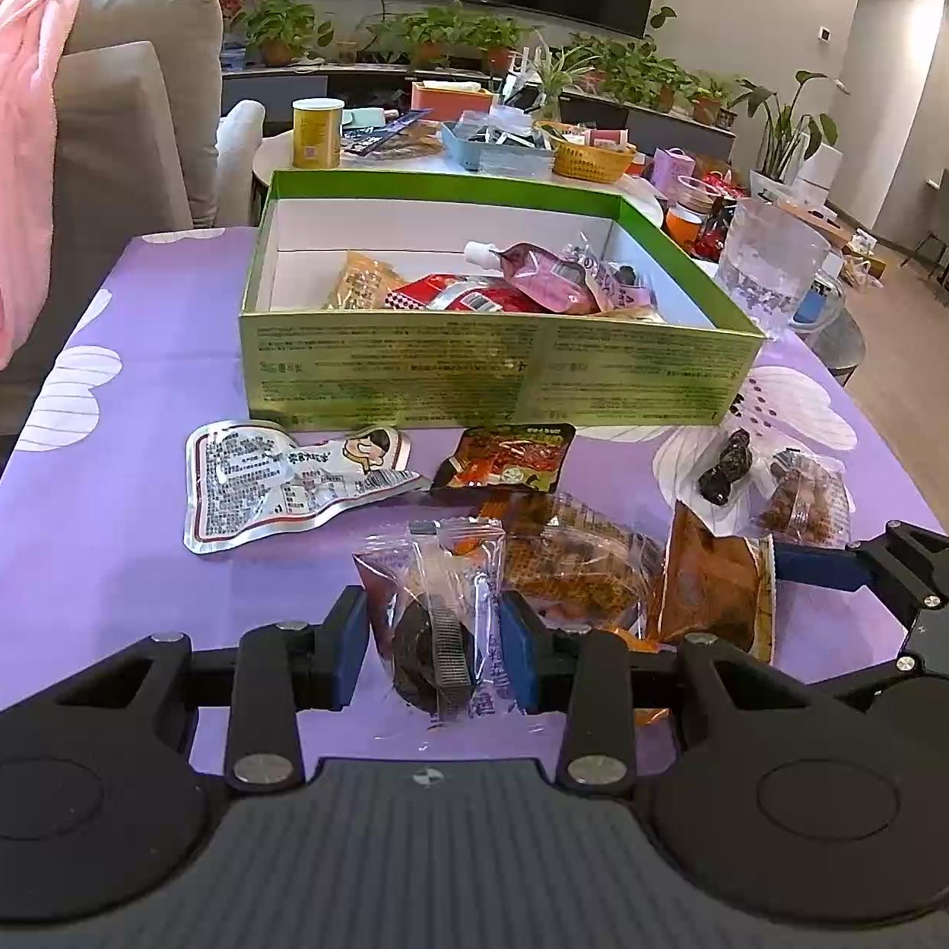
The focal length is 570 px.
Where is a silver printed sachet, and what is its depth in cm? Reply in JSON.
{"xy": [284, 486], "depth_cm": 23.8}
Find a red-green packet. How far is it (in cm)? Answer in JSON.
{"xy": [509, 459], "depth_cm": 25.8}
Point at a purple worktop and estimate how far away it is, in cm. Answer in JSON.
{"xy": [125, 554], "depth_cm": 21.6}
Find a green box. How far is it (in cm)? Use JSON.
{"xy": [505, 376], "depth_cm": 27.1}
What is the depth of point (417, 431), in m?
0.288
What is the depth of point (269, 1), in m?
1.624
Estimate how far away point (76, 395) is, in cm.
27.8
